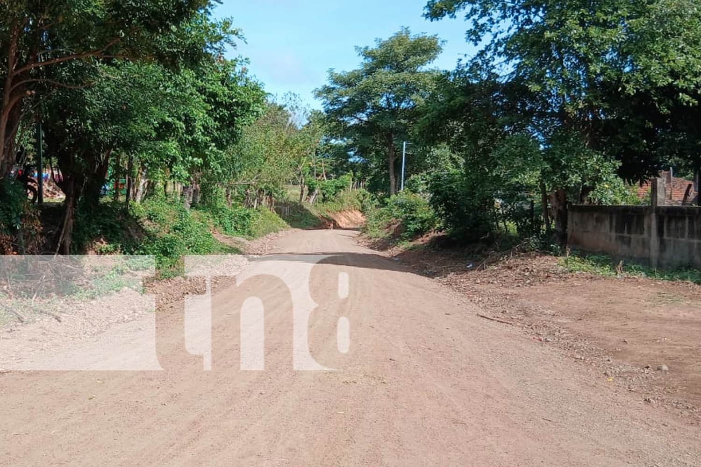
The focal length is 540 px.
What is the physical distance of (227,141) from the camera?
1692 cm

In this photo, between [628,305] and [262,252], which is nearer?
[628,305]

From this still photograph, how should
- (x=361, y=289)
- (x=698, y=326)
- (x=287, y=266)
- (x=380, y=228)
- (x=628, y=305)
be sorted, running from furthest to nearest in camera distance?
(x=380, y=228), (x=287, y=266), (x=361, y=289), (x=628, y=305), (x=698, y=326)

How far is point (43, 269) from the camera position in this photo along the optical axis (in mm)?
10141

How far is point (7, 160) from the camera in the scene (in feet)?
33.7

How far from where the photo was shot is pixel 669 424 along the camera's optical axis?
510cm

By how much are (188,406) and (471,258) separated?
14.0 meters

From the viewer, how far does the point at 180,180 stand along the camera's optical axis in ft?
49.4

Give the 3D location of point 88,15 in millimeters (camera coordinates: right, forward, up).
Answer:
(-4253, 8812, 3534)

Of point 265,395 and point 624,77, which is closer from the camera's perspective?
point 265,395

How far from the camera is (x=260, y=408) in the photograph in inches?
200

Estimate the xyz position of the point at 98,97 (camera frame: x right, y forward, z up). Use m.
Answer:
(-4.89, 10.55, 2.64)

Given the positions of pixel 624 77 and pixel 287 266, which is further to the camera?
pixel 287 266

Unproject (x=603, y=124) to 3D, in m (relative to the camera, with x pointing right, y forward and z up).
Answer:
(6.97, 14.98, 2.99)

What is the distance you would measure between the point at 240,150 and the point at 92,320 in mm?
15855

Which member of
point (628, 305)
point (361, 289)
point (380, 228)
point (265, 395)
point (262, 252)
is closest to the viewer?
point (265, 395)

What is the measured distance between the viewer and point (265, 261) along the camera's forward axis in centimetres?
1773

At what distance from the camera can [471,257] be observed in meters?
18.1

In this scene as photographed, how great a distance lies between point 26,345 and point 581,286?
34.3 feet

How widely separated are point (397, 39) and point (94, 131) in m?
33.2

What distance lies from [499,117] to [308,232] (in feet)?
79.8

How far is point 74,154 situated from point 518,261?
11598 mm

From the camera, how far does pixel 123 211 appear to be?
584 inches
